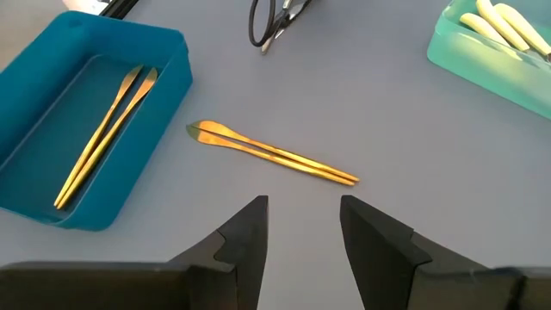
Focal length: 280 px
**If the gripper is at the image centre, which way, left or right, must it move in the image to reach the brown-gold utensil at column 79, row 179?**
left

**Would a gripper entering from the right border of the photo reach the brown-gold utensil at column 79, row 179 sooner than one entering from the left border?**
no

